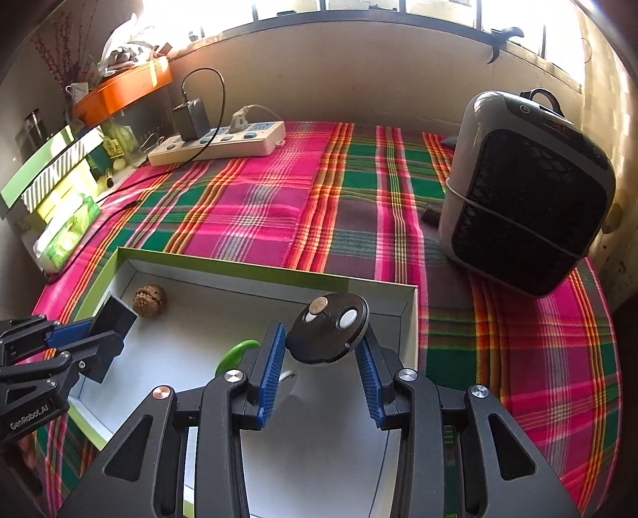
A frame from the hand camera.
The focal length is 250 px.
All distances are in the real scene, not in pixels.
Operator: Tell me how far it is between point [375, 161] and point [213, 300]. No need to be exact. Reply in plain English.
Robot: In the real scene, point [375, 161] and point [213, 300] are separated by 9 inches, point to point.
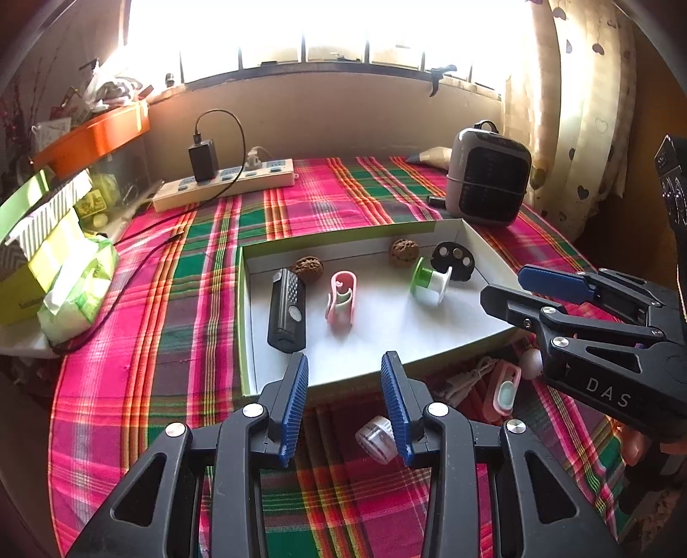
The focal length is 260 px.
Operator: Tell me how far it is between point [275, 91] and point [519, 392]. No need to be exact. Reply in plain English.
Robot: In the real scene, point [275, 91] and point [519, 392] are separated by 25 inches, point to point.
